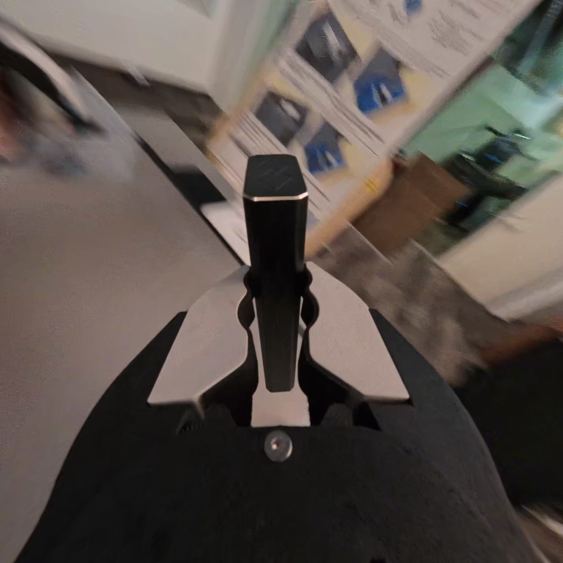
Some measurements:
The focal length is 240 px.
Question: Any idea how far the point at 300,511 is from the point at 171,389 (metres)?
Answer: ~0.043 metres

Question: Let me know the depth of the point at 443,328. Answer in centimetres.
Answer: 246.7 centimetres from the camera.

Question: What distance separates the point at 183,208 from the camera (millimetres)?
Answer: It's about 571 millimetres away.

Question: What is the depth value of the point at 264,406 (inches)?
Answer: About 15.6 inches.

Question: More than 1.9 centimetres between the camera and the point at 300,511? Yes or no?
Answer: Yes.

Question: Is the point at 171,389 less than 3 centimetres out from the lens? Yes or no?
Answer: No.

